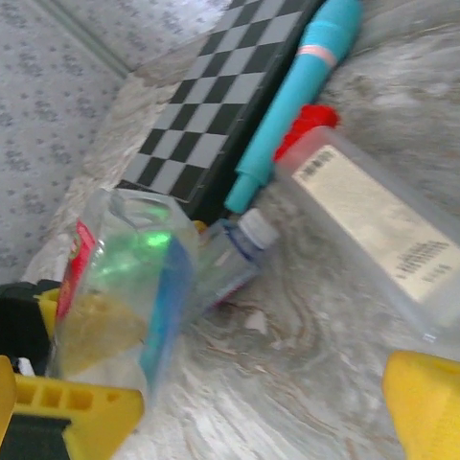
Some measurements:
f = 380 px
Query: State the up/down offset of the cyan tube at (x=309, y=71) from the gripper's pointing line in the tool frame.
Result: 5.8 centimeters up
Query: State the up/down offset of the red block at (x=305, y=121) from the gripper's pointing line in the tool frame.
Result: 1.6 centimeters up
Query: Does the cyan tube at (x=309, y=71) appear on the left or right relative to the tool tip?
Result: Right
Query: Hey, is the hand aimed at the small white-capped bottle at (x=238, y=246) to within about 3 centimeters? Return a boolean.
Result: False
Query: How far must I translate sideways so my jaws align with the red block at (x=305, y=121)?
Result: 10.1 centimeters right
Query: would 60 centimeters of forward travel leave the gripper short of the red block at (x=305, y=121)
Return a boolean.
Result: False
